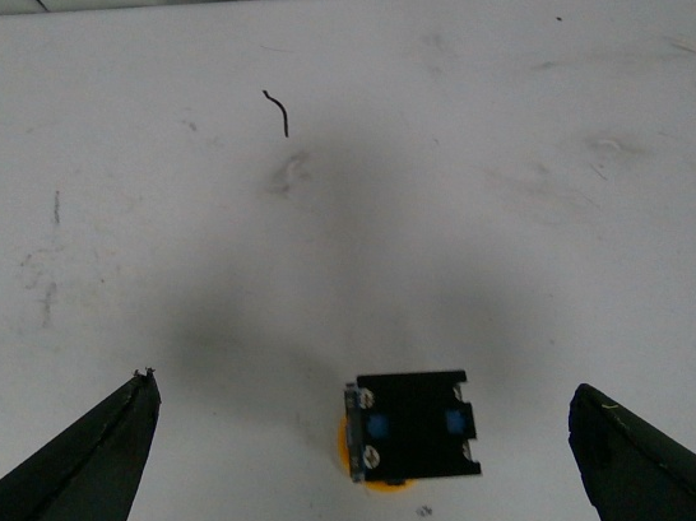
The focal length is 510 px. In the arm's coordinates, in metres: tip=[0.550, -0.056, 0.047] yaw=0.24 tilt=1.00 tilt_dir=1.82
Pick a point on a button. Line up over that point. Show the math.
Button: at (412, 427)
Going straight down, the gripper lands at: (339, 428)
Offset right in the picture ≈ 0.020 m
Offset up in the picture ≈ -0.002 m
Picture right, in the arm's axes = (cos(yaw), sin(yaw)) = (cos(0.24), sin(0.24)) = (0.971, 0.238)
Picture up, in the arm's axes = (-sin(yaw), cos(yaw)) = (-0.238, 0.971)
Move = offset right × picture right + offset up × picture up = 0.020 × (0.971, 0.238) + (-0.002) × (-0.238, 0.971) = (0.020, 0.003) m
Target = tip + move = (0.550, -0.056) + (0.020, 0.003) = (0.570, -0.053) m
Distance to move = √(0.020² + 0.003²) = 0.02022 m
Lined up to begin with (within 0.02 m)? 0.02022 ≥ 0.02, so no
